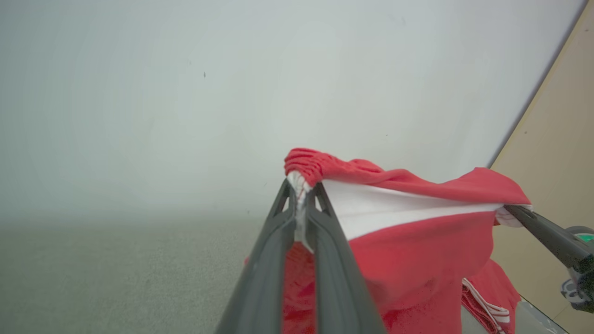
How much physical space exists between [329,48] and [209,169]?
383mm

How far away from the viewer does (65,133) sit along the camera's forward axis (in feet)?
1.18

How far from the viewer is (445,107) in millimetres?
802

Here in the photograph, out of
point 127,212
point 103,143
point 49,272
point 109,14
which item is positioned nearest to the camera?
point 49,272

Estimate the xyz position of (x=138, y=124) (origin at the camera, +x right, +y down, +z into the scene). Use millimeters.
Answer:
(-281, -66, 404)

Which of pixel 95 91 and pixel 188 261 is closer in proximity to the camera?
pixel 188 261

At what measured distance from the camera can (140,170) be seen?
43.6cm

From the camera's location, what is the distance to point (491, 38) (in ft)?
2.52

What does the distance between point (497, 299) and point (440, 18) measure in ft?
2.31

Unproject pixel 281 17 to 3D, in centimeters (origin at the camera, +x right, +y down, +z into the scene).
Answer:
(-2.5, -28.2, 43.9)

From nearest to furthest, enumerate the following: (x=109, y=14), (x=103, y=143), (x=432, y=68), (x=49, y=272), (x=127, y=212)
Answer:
(x=49, y=272)
(x=109, y=14)
(x=103, y=143)
(x=127, y=212)
(x=432, y=68)

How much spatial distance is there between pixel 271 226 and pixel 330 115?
1.786 feet

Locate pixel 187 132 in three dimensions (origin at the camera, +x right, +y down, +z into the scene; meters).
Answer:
(-0.212, -0.056, 0.447)

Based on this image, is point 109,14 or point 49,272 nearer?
point 49,272

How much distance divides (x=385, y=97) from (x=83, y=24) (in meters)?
0.67

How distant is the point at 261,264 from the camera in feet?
0.20

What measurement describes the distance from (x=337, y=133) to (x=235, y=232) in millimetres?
376

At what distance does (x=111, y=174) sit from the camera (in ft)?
1.36

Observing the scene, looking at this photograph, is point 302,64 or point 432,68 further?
point 432,68

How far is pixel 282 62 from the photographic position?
47.6 cm

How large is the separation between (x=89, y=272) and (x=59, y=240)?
0.253 feet

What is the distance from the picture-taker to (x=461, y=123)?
35.36 inches

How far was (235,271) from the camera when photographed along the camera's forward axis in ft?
1.03
